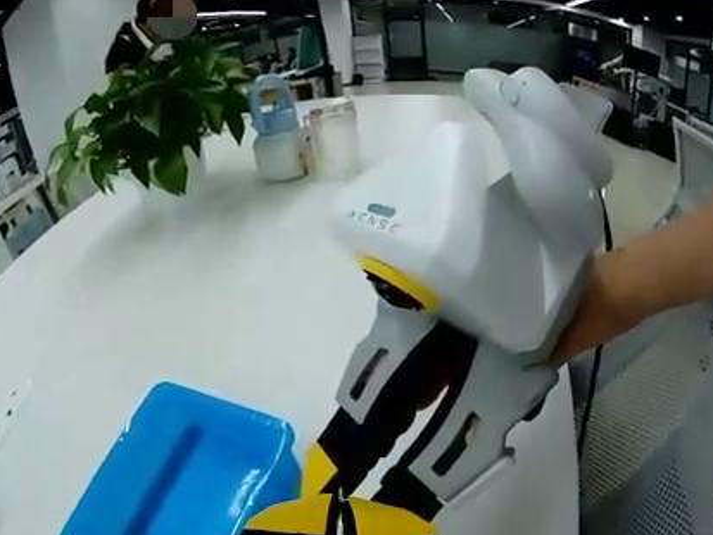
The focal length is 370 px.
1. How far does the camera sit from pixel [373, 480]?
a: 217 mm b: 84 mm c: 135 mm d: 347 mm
a
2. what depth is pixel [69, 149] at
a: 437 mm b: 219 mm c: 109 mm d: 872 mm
a
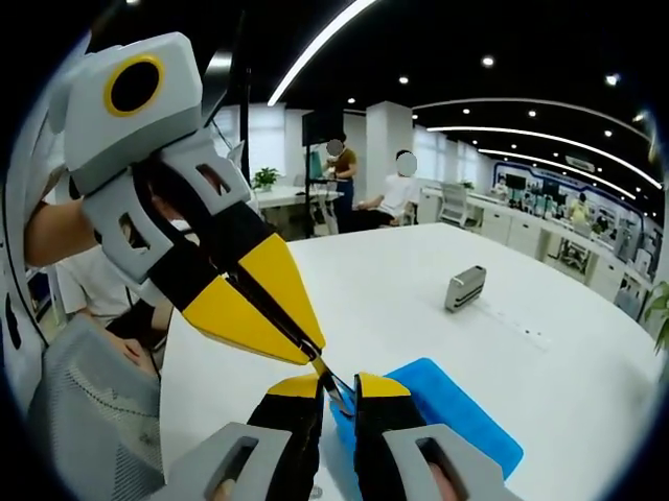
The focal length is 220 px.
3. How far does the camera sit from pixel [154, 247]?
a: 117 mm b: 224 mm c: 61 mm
c
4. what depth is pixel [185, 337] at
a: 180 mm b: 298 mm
b
